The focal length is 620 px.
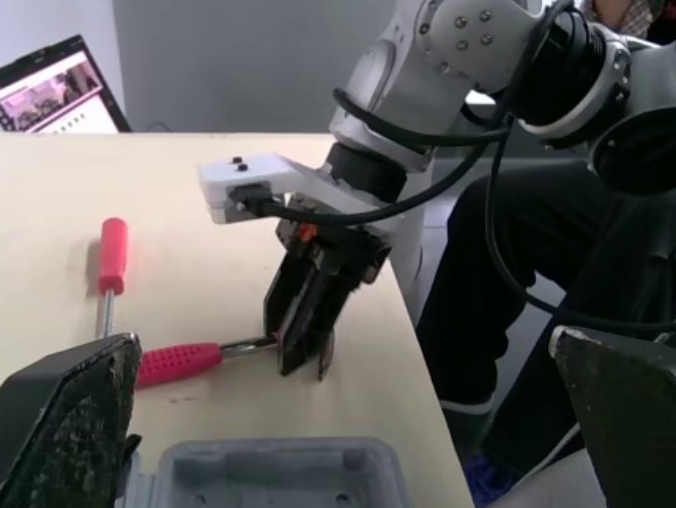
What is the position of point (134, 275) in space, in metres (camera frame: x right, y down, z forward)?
(-0.154, 0.017, 0.459)

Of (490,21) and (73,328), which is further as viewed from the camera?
(73,328)

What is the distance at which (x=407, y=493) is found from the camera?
283 mm

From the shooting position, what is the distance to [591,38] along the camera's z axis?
323 mm

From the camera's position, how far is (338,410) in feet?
1.16

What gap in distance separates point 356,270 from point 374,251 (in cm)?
1.4

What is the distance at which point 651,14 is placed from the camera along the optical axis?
1035mm

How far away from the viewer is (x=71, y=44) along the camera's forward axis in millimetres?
1036

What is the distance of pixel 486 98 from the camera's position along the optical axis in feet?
1.13

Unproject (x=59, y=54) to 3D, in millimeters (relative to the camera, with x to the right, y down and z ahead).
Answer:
(-459, -328, 1001)

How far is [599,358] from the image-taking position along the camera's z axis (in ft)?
0.30

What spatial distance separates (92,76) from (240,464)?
37.00 inches

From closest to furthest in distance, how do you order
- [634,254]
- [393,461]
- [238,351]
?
[393,461], [238,351], [634,254]

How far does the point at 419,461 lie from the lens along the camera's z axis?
1.062 feet

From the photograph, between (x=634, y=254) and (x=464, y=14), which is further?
(x=634, y=254)

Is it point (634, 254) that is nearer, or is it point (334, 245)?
point (334, 245)

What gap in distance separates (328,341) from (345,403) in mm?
44

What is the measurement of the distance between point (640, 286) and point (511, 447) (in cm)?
29.4

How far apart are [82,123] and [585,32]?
87.5 centimetres

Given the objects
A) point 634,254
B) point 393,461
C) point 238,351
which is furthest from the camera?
point 634,254

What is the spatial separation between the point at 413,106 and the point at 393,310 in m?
0.16

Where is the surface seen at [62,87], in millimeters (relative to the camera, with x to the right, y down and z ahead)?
(-448, -269, 985)

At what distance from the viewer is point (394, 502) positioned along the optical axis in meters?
0.28
